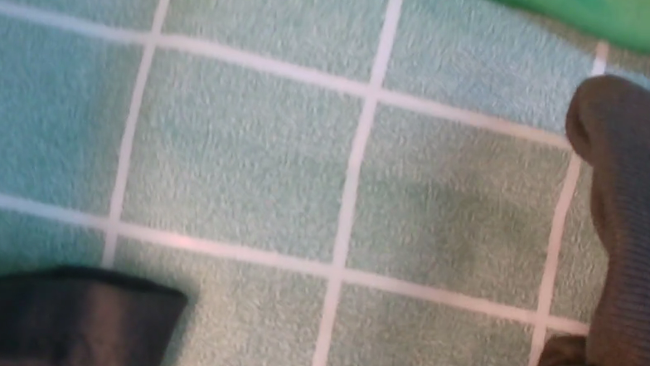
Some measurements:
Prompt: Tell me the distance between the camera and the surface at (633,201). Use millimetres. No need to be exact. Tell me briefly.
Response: Its depth is about 127 mm.

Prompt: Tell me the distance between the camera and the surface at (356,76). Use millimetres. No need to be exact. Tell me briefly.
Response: Its depth is about 161 mm.

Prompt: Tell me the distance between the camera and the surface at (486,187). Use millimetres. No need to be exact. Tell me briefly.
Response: Its depth is about 160 mm.

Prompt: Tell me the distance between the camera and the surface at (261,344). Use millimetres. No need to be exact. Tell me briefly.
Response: Its depth is about 149 mm.

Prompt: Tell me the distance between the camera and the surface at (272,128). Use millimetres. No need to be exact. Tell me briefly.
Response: Its depth is about 157 mm.

